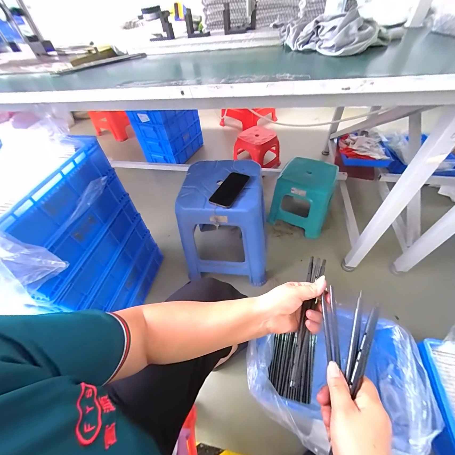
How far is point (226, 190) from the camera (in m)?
0.655
